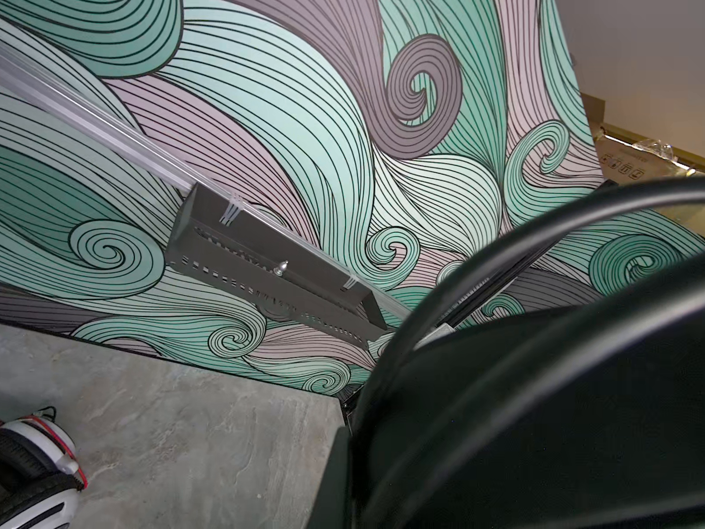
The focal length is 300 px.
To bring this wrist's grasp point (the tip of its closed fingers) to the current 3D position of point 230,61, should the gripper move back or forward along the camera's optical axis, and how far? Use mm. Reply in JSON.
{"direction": "forward", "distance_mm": 316}

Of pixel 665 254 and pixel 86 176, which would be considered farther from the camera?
pixel 665 254

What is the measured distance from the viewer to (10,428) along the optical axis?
367mm

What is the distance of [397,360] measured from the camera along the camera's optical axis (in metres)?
0.074

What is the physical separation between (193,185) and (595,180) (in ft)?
2.877

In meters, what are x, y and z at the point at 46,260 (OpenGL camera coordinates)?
(-0.498, 0.006, -0.491)

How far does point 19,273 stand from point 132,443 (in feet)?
1.044

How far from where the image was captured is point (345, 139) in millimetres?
508

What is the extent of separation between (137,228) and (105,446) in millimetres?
337

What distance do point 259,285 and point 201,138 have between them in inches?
8.84

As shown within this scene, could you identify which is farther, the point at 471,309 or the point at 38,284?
the point at 471,309

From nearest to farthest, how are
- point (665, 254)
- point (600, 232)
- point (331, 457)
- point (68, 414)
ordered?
point (331, 457)
point (68, 414)
point (665, 254)
point (600, 232)

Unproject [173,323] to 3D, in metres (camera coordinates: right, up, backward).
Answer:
(-0.380, -0.118, -0.634)

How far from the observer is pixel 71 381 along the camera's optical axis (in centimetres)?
51.1

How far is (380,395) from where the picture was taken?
77 mm

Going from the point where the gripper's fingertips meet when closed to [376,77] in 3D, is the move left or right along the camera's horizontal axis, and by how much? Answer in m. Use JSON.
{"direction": "right", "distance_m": 0.037}

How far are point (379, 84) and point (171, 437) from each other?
0.693 metres

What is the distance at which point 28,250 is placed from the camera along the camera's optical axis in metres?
0.475

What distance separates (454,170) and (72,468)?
0.734m

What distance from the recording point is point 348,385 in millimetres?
970

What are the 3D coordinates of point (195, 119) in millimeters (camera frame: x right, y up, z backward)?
(-225, 194, -435)

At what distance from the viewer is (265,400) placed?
76.3cm

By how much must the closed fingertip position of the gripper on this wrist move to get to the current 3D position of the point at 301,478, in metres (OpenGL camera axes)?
(-0.120, -0.419, -0.596)

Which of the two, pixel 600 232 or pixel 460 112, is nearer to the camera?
pixel 460 112

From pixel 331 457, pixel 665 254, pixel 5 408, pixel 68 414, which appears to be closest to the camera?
pixel 331 457

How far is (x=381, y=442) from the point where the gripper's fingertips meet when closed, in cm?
2.6

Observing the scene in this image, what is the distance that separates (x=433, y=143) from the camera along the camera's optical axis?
0.556m
